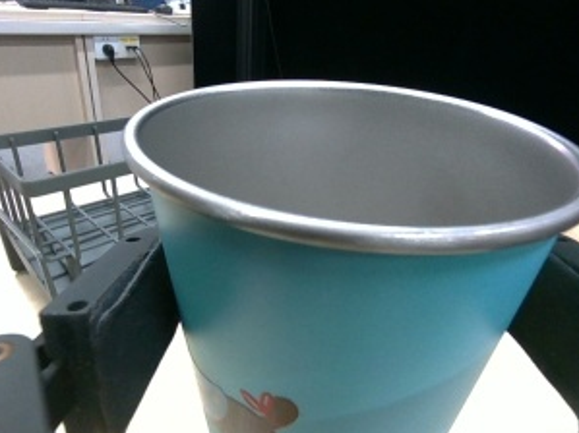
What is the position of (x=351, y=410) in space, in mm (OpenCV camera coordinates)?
(10, 31, 66)

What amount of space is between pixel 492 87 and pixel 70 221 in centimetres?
103.9

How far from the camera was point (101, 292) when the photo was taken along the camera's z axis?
7.0 cm

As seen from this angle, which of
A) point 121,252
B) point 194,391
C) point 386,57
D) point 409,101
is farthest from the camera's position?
point 386,57

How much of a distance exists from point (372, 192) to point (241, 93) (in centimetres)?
5.0

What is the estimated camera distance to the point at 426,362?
0.202 feet

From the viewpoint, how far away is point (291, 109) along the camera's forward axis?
12.1 centimetres

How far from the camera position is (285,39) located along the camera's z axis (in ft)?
4.588

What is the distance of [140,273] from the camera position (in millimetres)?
79

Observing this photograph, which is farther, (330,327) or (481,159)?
(481,159)

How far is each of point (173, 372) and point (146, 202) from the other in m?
0.158

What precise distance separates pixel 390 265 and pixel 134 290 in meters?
0.048

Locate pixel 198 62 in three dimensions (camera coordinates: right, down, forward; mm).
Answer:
(-308, -525, 1442)

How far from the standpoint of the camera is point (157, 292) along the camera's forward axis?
0.281 feet

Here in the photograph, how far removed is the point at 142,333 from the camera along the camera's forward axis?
3.14 inches

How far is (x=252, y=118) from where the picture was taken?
114mm

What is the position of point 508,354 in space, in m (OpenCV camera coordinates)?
(0.143, 0.091, 0.268)

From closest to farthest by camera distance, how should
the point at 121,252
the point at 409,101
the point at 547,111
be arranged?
1. the point at 121,252
2. the point at 409,101
3. the point at 547,111

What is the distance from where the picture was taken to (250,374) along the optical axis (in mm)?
67

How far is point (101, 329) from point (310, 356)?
0.033m

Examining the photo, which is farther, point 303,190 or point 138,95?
point 138,95

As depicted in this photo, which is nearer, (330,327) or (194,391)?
(330,327)

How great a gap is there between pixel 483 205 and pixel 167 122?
0.074 metres
